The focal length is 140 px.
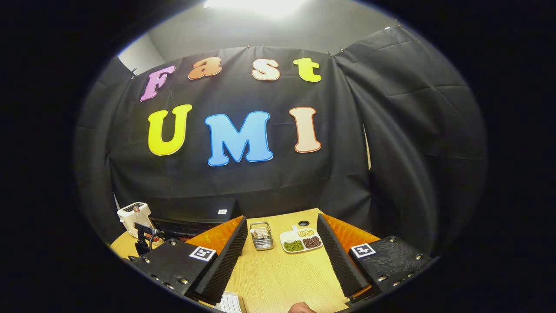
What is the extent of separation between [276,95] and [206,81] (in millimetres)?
448

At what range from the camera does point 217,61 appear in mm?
632

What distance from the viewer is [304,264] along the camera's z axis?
0.314 m

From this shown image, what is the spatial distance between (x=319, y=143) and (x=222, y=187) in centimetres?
59.3

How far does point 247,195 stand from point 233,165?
0.186 m

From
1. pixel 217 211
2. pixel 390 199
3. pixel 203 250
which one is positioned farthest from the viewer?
pixel 390 199

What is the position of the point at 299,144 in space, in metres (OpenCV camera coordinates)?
(0.103, -0.094, 0.731)

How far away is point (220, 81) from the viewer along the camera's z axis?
642 mm

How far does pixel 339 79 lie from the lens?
77.3 cm

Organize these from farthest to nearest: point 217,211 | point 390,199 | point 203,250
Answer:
point 390,199
point 217,211
point 203,250

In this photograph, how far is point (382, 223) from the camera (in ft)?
2.065

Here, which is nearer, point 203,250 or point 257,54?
point 203,250

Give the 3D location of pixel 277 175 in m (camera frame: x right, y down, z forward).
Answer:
(-0.010, 0.091, 0.712)

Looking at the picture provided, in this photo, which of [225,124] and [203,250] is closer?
[203,250]

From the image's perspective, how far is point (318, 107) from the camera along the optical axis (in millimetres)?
764

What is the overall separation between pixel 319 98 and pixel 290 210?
2.533 ft

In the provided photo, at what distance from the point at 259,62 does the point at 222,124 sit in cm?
54.1

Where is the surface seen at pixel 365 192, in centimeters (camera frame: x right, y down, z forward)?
(55.0, 24.0, 75.2)

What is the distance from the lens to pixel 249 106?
2.232 feet

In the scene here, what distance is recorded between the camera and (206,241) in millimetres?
84

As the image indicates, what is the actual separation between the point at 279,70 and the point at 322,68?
34.6cm

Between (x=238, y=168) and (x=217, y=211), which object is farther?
(x=238, y=168)

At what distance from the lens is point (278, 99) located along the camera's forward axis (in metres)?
0.715
